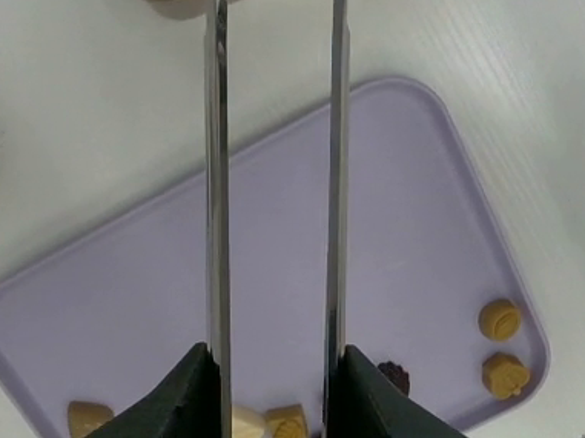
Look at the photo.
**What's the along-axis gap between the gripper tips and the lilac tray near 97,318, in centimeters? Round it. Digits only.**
14

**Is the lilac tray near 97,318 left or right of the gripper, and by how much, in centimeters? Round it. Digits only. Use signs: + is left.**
11

